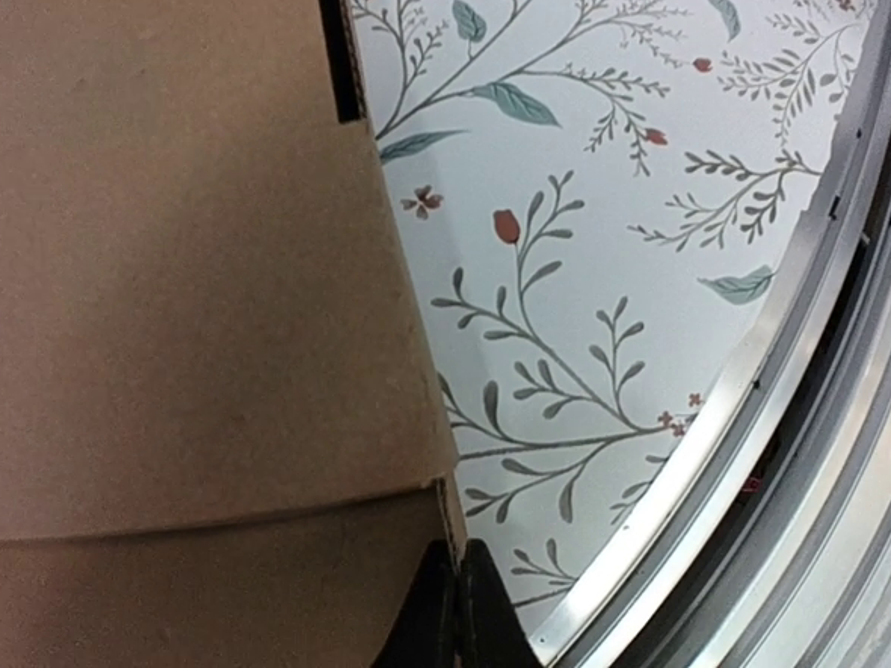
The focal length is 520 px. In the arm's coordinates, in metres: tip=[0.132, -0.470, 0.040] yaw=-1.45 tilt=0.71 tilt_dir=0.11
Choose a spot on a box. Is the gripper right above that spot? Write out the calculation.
Box: at (216, 455)
Going straight down, the gripper lands at: (456, 532)
Gap right in the picture ≈ -0.050 m
Gap up in the picture ≈ 0.019 m
Picture right, in the arm's axes = (cos(yaw), sin(yaw)) = (cos(-1.45), sin(-1.45)) = (0.121, -0.993)
Picture up, in the arm's axes = (-sin(yaw), cos(yaw)) = (0.993, 0.121)
Move = gap right * picture right + gap up * picture up = -0.050 * (0.121, -0.993) + 0.019 * (0.993, 0.121) = (0.013, 0.052) m
New position = tip + move = (0.132, -0.470) + (0.013, 0.052) = (0.145, -0.418) m
Length of the move = sqrt(0.013^2 + 0.052^2) = 0.054 m
Lined up (within 0.02 m)? 0.054 >= 0.02, so no
